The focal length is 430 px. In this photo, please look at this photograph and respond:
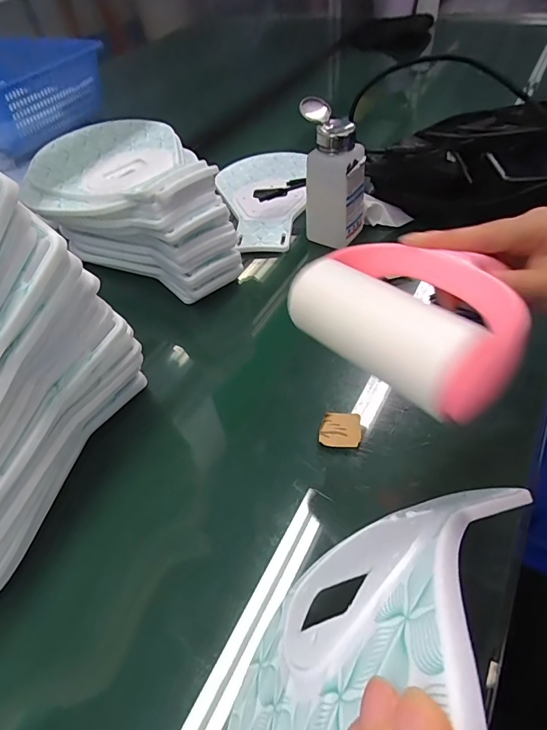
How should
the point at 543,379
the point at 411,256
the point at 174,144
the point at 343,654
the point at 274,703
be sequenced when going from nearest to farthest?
the point at 343,654
the point at 274,703
the point at 411,256
the point at 543,379
the point at 174,144

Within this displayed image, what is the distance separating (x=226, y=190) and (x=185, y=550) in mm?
497

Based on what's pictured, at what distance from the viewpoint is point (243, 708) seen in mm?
213

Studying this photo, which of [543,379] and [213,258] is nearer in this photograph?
[543,379]

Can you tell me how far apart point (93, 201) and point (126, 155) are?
0.319 feet

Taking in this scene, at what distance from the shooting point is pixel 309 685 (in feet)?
0.53

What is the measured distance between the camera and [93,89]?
0.81 meters

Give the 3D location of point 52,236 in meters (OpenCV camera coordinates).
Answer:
(-0.122, -0.071, 0.236)

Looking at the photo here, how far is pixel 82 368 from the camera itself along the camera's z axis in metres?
0.29

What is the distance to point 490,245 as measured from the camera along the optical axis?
0.24 metres

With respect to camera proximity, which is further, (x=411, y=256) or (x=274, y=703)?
(x=411, y=256)

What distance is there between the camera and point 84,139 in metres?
0.52

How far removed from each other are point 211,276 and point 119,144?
0.696ft

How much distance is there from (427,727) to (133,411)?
36.2 centimetres

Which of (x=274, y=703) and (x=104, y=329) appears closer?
(x=274, y=703)

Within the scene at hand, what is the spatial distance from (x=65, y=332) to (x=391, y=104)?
52.55 inches

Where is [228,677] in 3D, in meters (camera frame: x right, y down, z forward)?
(-0.096, 0.670, 0.914)

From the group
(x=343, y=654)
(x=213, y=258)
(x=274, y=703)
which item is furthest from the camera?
(x=213, y=258)

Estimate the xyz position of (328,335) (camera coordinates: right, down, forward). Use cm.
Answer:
(2.9, -1.5, 22.4)

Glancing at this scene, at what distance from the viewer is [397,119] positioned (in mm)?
1322

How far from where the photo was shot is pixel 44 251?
237mm

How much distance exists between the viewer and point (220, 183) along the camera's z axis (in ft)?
2.05

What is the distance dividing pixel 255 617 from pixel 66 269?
93.0 cm
